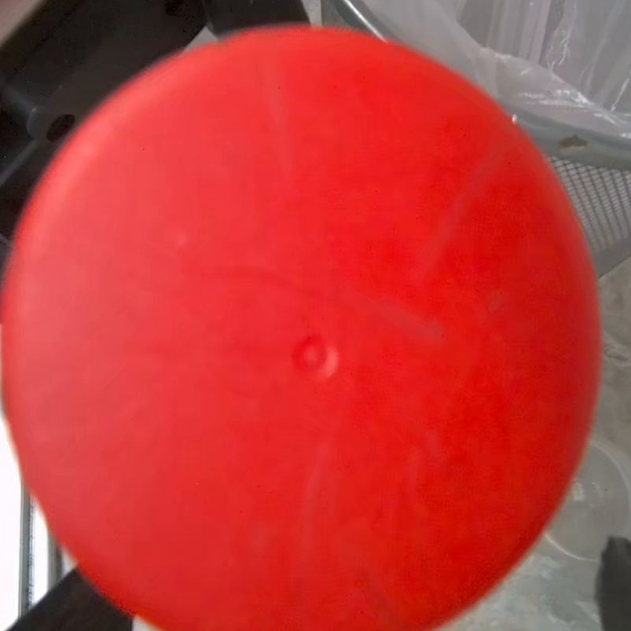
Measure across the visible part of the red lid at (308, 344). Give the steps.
Actual size ≈ 6.0 cm
Edges: (2, 355), (598, 334)
Size in the image = √((598 − 2)² + (355 − 334)²) = 596 px
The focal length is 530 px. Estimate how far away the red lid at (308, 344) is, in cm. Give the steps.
Distance from the camera = focal length × actual size / size in the image = 530 × 6.0 / 596 = 5.3 cm
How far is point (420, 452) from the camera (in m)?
0.053
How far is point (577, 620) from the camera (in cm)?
36.8
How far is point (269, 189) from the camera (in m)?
0.052
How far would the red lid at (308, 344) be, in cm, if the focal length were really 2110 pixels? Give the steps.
Distance from the camera = focal length × actual size / size in the image = 2110 × 6.0 / 596 = 21.2 cm
